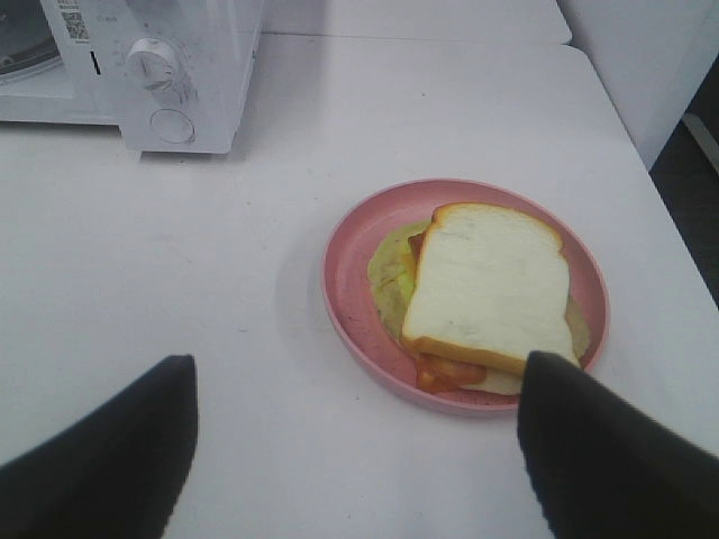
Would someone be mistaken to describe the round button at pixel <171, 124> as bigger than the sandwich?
Yes.
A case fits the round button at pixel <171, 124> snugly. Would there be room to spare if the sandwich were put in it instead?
No.
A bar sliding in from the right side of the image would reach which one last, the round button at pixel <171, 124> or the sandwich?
The round button.
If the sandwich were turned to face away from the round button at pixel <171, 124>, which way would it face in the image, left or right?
Right.
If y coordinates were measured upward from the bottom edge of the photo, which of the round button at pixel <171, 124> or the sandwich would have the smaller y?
The sandwich.
